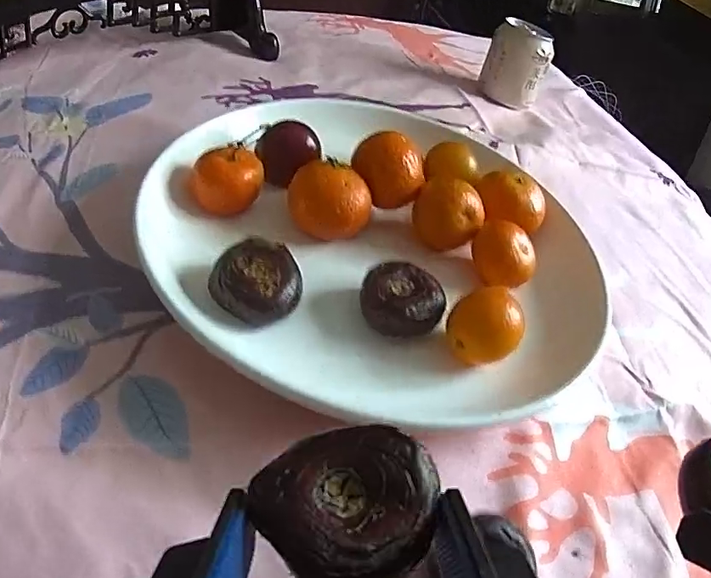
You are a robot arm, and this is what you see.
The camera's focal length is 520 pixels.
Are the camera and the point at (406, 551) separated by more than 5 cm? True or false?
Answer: true
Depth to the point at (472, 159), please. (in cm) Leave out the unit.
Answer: 32.8
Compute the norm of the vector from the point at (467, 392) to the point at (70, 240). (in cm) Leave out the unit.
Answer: 22.3
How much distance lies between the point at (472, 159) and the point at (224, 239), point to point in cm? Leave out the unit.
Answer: 16.7
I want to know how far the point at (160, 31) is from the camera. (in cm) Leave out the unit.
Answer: 47.1
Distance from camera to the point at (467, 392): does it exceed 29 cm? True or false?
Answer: false
